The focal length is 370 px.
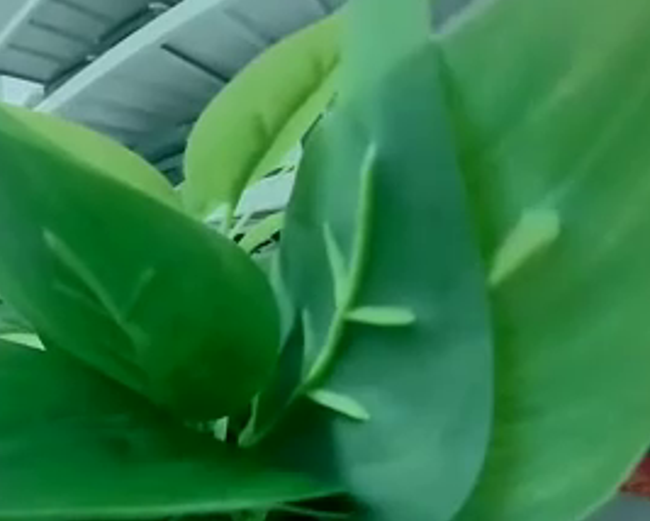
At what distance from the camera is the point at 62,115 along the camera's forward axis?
87.1 centimetres

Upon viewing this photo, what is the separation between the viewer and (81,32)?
1075mm

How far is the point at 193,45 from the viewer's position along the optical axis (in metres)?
0.802

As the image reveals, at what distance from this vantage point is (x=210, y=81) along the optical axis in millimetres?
1024

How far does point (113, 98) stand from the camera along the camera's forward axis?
0.919 metres

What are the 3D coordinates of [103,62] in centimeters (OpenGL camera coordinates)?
(-50.6, 50.6, -72.6)

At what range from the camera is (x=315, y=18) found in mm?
822

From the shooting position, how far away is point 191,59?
0.869m

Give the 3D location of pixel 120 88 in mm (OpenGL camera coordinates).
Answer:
(-545, 504, -875)

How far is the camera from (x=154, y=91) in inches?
38.14

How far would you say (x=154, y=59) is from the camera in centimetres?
78.1
